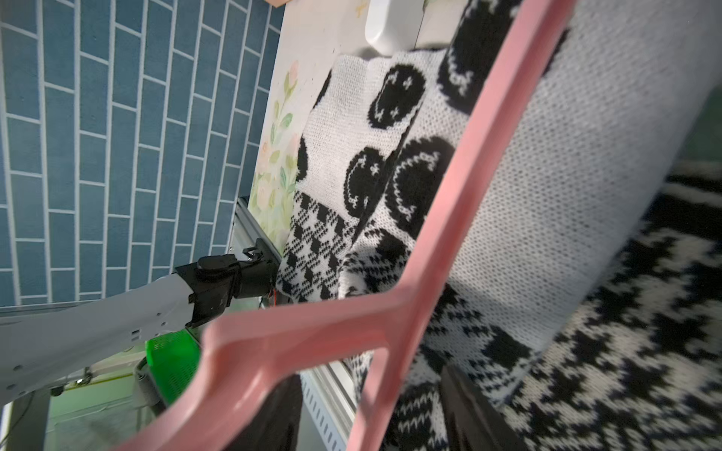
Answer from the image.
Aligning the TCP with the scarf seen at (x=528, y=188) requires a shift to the right.
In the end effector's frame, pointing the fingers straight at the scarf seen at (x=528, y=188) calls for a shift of 7.4 cm right and 5.3 cm up.
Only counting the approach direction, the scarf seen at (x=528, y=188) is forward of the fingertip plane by 5.1 cm.
